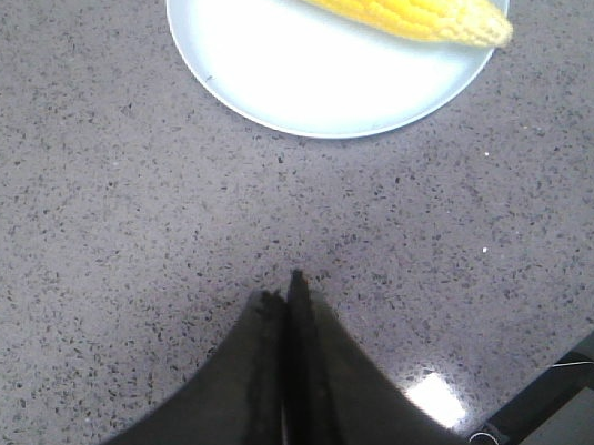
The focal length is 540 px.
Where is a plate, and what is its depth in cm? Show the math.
Position in the image: (303, 70)
Opposite edges: (169, 20), (439, 107)
Apparent span = sqrt((439 - 169)^2 + (107 - 20)^2) = 284 px
Real span: about 15.0 cm
Distance = focal length * real span / apparent span = 540 * 15.0 / 284 = 28.5 cm
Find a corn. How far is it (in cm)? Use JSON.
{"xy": [419, 2], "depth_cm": 26.4}
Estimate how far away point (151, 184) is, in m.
0.288
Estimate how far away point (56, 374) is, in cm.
26.1
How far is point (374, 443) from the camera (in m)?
0.064
